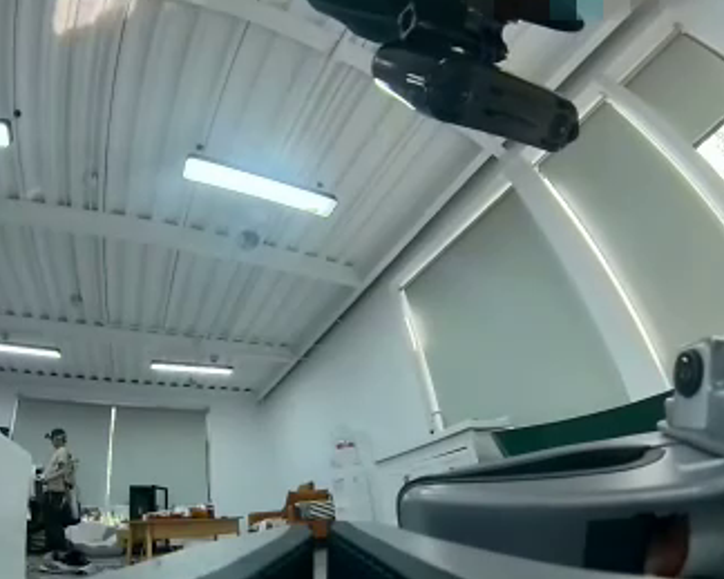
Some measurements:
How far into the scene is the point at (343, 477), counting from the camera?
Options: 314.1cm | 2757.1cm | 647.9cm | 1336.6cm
314.1cm
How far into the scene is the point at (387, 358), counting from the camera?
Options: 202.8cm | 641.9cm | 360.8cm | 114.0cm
360.8cm
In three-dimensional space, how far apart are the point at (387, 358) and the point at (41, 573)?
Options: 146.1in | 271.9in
146.1in
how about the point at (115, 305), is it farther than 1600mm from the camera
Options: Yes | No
Yes
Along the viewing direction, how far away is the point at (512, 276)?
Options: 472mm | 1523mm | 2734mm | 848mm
2734mm
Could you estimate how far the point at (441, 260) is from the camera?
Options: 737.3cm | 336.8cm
336.8cm
